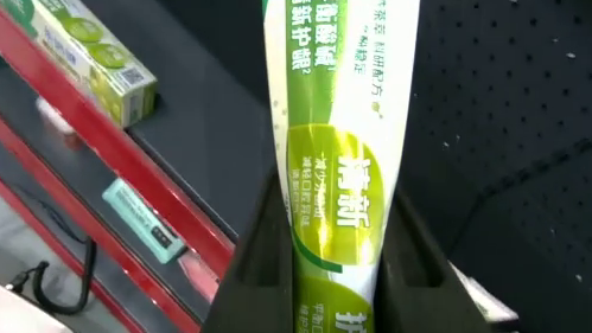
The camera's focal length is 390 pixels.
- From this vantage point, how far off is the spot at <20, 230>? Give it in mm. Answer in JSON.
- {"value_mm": 1097}
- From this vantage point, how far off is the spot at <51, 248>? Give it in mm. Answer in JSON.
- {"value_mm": 1084}
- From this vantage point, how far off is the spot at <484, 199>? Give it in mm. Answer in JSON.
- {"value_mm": 514}
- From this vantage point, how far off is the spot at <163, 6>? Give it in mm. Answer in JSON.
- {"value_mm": 454}
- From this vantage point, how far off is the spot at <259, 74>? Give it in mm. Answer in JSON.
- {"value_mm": 463}
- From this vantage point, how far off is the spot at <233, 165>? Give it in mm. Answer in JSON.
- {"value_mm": 394}
